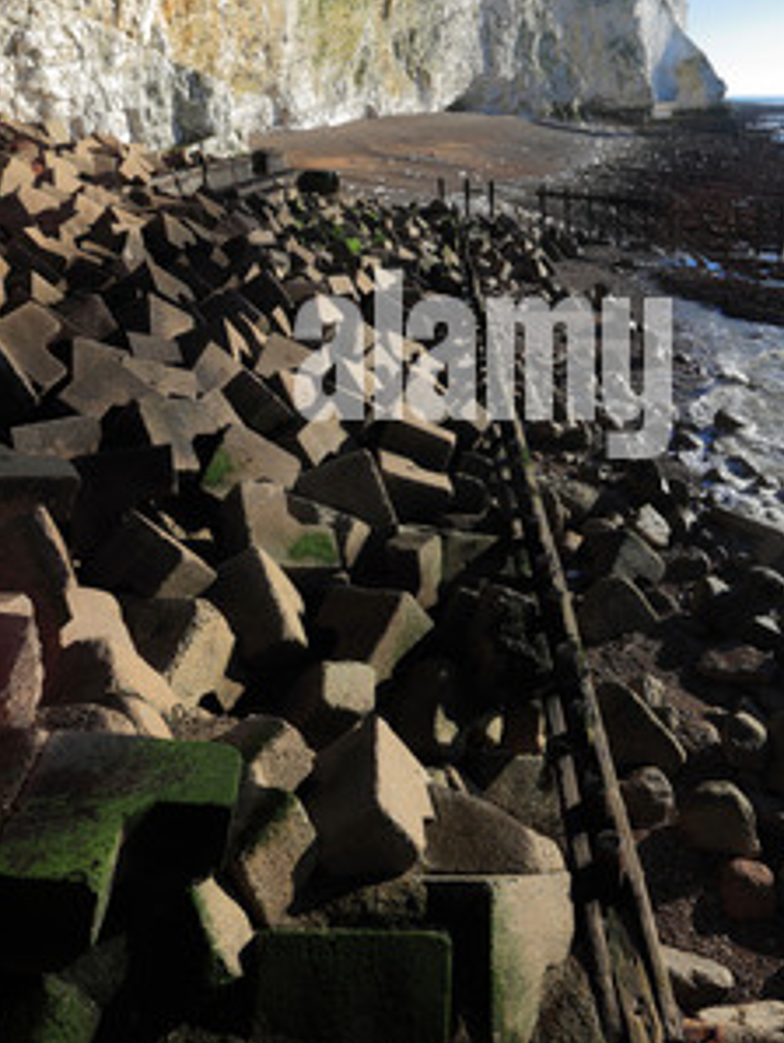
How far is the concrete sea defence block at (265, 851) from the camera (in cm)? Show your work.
Edges: (301, 800), (247, 913)
Actual size ≈ 30.7 cm
Size in pixels = √((301 - 247)² + (913 - 800)²) = 125 px
Focal length ≈ 870 px
Depth = focal length × actual size / size in pixels = 870 × 30.7 / 125 = 213.7 cm
